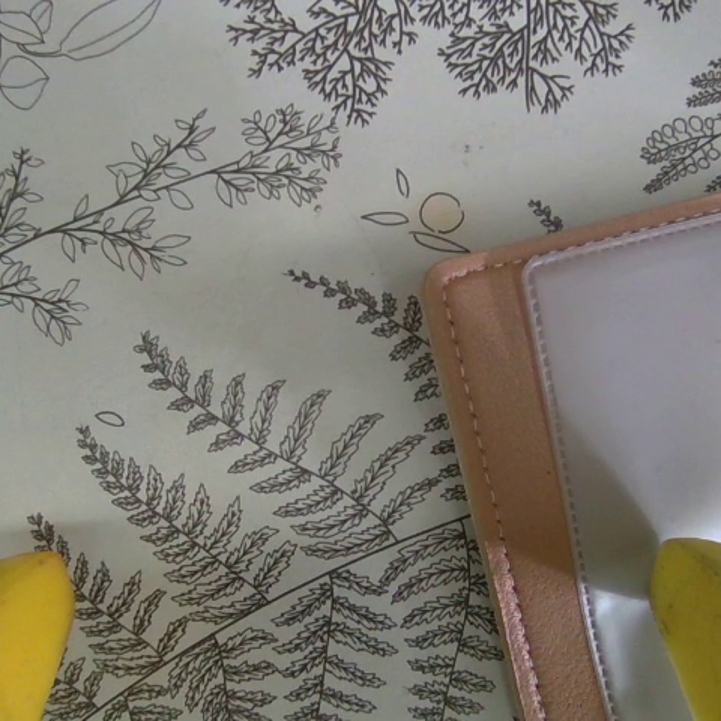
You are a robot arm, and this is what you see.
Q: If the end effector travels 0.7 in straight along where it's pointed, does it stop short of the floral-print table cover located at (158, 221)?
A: Yes
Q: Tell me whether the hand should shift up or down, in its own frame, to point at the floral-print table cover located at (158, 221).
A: Up
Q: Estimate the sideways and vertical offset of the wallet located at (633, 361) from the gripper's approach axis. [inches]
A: 1.7 in to the right, 1.2 in up
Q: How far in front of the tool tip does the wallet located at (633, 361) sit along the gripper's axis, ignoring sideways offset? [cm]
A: 1.6 cm
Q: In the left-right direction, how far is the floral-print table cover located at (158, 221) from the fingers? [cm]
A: 3.6 cm to the left
